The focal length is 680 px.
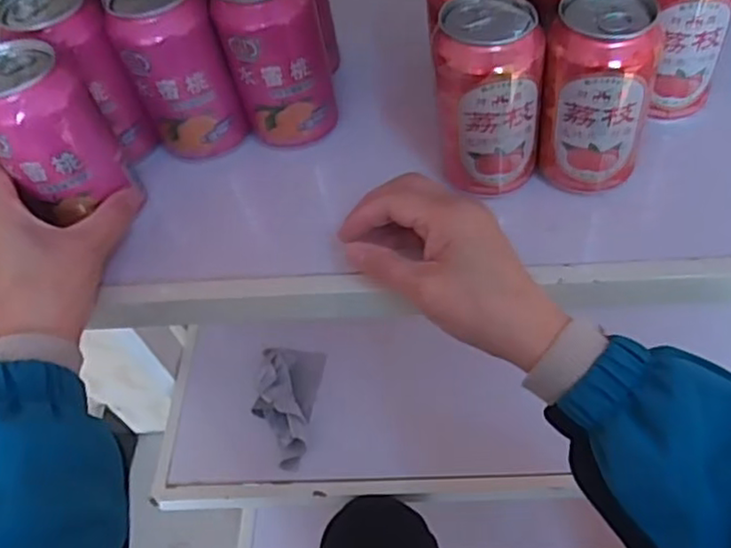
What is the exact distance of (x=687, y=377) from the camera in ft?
1.038

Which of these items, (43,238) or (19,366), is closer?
(19,366)

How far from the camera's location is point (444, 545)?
988 mm

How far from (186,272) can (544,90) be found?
31.0 cm

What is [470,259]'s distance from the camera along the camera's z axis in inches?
13.99

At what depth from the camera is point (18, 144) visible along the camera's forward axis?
16.03 inches

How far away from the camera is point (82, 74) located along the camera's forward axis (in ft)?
1.514

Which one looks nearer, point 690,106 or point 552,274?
point 552,274

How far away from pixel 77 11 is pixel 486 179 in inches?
10.66

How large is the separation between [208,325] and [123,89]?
0.494 metres

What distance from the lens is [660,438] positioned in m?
0.304

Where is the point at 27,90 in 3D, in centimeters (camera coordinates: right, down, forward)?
(-18.3, -9.9, 39.9)

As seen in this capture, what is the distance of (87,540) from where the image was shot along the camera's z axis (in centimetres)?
33.1

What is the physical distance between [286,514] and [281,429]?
37.0 centimetres

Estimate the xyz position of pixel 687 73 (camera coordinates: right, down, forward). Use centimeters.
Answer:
(21.2, -13.1, 43.3)

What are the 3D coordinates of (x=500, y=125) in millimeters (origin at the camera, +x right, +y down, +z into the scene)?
(81, -87, 399)

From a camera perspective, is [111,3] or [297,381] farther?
[297,381]

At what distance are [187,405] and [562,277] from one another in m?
0.640

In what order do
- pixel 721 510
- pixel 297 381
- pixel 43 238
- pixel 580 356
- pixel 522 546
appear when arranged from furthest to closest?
pixel 522 546 → pixel 297 381 → pixel 43 238 → pixel 580 356 → pixel 721 510

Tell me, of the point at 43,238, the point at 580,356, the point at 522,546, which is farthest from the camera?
the point at 522,546

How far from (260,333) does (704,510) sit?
724 mm

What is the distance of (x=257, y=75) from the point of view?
452 mm

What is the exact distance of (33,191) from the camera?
0.429 meters
